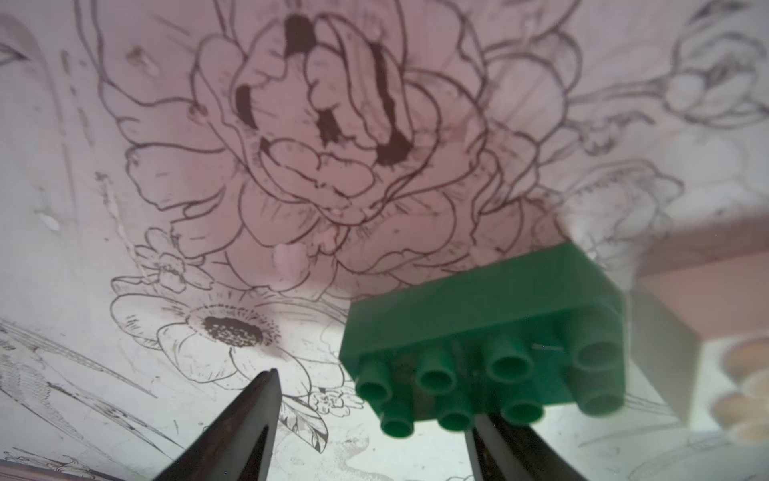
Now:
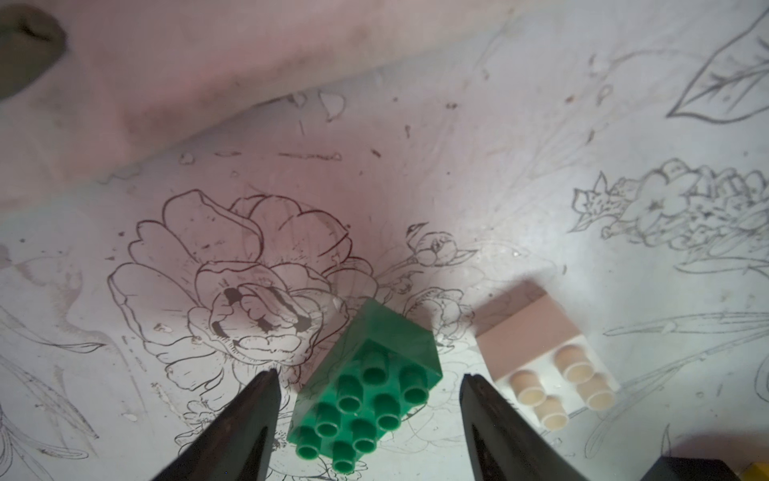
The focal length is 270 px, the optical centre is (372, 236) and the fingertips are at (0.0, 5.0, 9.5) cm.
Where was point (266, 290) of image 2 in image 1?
[366, 49]
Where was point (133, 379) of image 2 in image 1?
[67, 153]
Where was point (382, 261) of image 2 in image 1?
[606, 66]
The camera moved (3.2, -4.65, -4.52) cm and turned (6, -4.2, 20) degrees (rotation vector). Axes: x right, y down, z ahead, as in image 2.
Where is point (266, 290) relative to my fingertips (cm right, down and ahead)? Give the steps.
Same point in image 1: (366, 49)
Lens distortion: small
With the camera's turn undone = (366, 49) rotated by (-6, 4.2, -20) degrees = (331, 98)
Shift in y = 98 − 290 = -192 px
Pixels from centre = 98 − 236 = -138 px
Depth = (focal length × move down − pixels from centre × move ahead) ÷ shift = (270 × (-4.65) − (-138) × (-4.52)) ÷ (-192) = (-1255.5 − 623.76) ÷ (-192) = -1879.26 ÷ (-192) = 9.8 cm
Right of the camera ≈ -3.8 cm
Down from the camera ≈ 1.8 cm
From the fingertips = (right, down, depth) − fingertips = (-3.8, 1.8, 9.8) − (0.0, 5.0, 9.5) = (-3.8, -3.2, 0.3) cm
Between the fingers? no
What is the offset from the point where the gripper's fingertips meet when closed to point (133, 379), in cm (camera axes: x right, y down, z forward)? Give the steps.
Same point in image 1: (67, 153)
Lens distortion: small, but non-square pixels can throw off triangulation
Depth ≈ 12.5 cm
Right of the camera ≈ -11.1 cm
Down from the camera ≈ 6.2 cm
From the fingertips = (right, down, depth) − fingertips = (-11.1, 6.2, 12.5) − (0.0, 5.0, 9.5) = (-11.1, 1.2, 3.0) cm
Between the fingers? no
